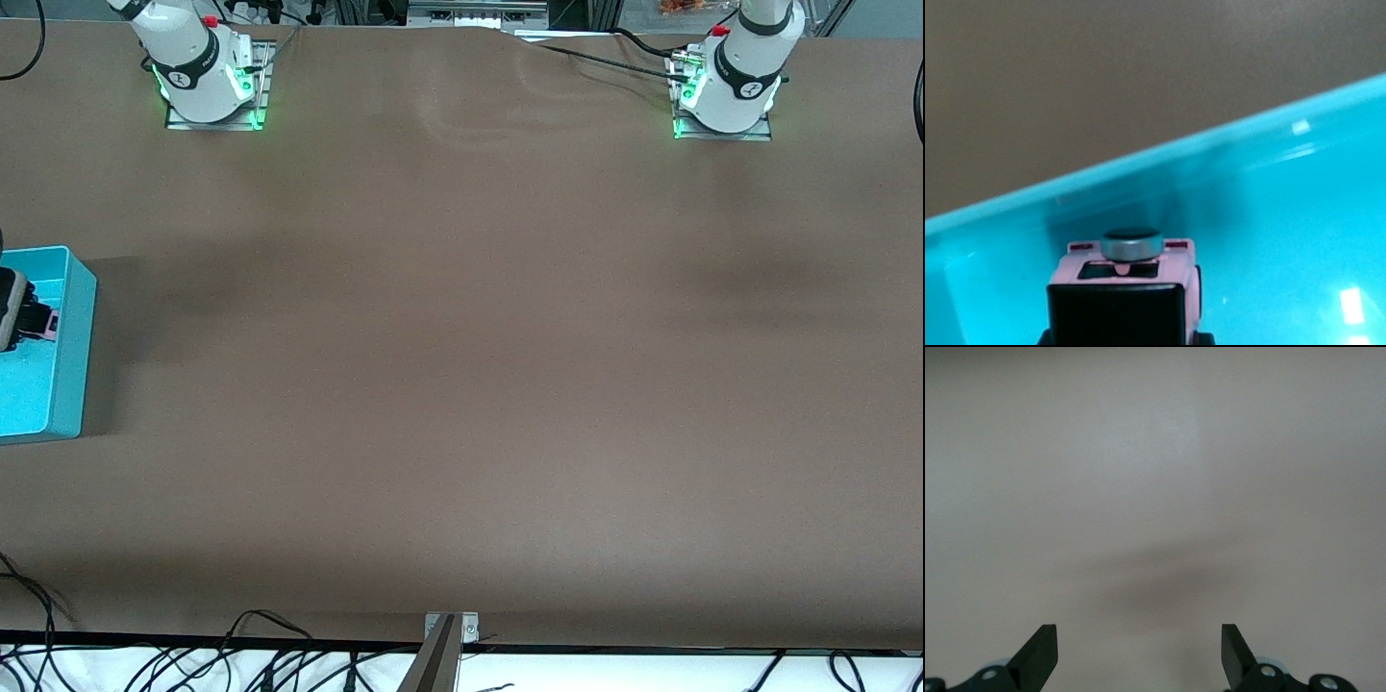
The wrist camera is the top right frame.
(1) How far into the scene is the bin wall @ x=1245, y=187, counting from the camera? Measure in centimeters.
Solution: Around 19.9cm.
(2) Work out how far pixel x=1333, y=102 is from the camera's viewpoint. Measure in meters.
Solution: Close to 0.191m.
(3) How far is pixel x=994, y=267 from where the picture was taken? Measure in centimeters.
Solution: Its depth is about 22.3cm.
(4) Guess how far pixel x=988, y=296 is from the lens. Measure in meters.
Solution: Pixel x=988, y=296 sits about 0.223m away.
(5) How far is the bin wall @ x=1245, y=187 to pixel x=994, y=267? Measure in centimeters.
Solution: About 13.6cm apart.
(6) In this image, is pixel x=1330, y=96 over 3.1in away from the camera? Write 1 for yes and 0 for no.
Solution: 1
